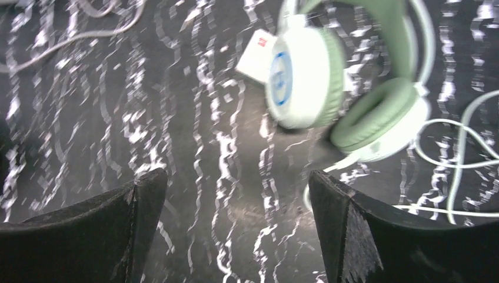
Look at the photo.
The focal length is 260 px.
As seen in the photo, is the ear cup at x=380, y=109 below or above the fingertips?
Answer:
above
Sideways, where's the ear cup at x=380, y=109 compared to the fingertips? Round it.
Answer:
14 centimetres to the right
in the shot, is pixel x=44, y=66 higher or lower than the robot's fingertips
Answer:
higher
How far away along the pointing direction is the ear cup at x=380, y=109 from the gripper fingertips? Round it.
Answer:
10 centimetres
